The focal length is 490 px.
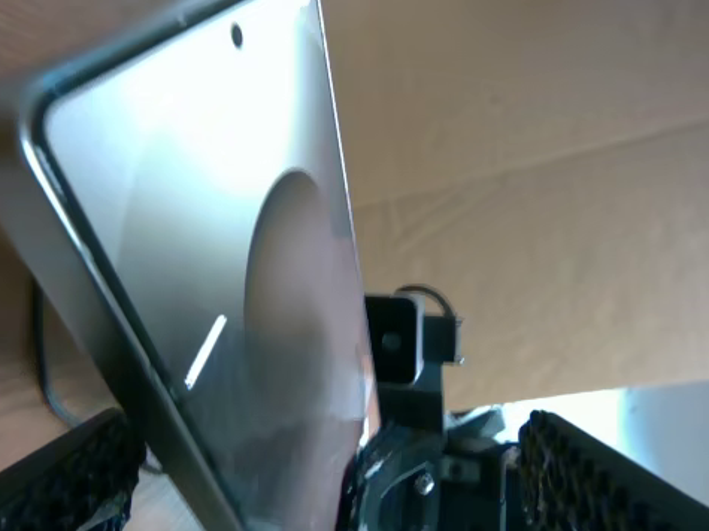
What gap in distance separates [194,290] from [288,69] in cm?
4.2

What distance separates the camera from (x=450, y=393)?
0.903 meters

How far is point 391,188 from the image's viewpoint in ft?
2.939

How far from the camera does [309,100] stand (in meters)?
0.089

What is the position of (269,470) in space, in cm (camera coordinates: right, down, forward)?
(-1.5, 3.6, 8.4)

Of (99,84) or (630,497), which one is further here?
(630,497)

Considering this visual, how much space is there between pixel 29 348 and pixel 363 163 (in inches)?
27.36

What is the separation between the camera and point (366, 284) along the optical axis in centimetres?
92.9

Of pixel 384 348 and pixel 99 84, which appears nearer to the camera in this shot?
pixel 99 84

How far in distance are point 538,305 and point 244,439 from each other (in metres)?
0.850

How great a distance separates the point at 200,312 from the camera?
6.1 cm

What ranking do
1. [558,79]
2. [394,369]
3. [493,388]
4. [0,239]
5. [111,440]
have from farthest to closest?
[493,388], [558,79], [0,239], [394,369], [111,440]

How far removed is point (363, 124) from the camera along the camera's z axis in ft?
2.928

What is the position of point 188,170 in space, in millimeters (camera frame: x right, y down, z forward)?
(-20, -11, 56)

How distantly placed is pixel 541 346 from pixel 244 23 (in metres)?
0.882

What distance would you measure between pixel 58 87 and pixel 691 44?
94.1 centimetres

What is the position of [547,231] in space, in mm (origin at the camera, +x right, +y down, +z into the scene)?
(327, -57, 839)

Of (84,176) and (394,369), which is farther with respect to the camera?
(394,369)

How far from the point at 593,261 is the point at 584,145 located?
19.3cm

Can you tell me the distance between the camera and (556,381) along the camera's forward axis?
85.9 cm

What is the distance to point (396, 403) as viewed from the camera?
0.220 meters

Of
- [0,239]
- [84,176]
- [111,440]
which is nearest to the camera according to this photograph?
[84,176]

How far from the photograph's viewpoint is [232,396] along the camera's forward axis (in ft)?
0.230
